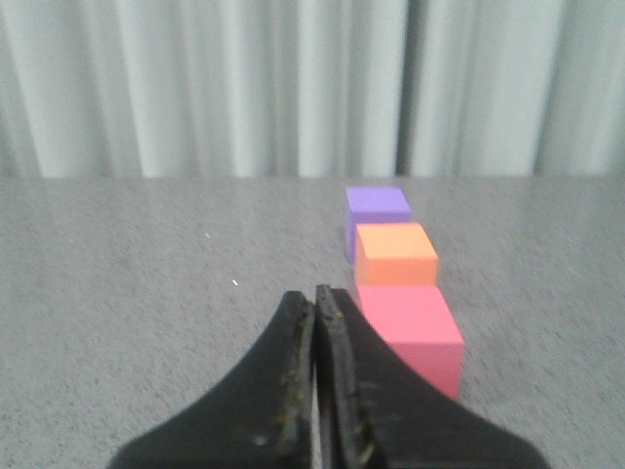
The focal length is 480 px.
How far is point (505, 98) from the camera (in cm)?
69.5
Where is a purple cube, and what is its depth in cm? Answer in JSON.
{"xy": [369, 204], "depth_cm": 48.4}
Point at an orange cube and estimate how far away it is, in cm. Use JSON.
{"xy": [395, 254], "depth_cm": 39.2}
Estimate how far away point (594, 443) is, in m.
0.304
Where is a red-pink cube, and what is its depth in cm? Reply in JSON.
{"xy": [411, 317], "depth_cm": 32.0}
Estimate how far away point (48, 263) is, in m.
0.490
